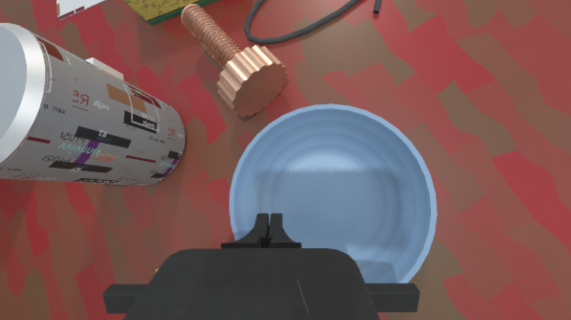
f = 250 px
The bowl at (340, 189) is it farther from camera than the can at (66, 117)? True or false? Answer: True
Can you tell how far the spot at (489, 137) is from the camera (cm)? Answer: 16.4 centimetres from the camera.
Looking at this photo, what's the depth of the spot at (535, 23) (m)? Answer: I'd estimate 0.167 metres.
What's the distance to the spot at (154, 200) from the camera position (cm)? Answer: 21.0 centimetres from the camera.
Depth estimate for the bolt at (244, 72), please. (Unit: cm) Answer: Depth: 15.6 centimetres.
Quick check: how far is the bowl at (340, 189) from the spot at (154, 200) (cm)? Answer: Estimated: 15.1 centimetres.
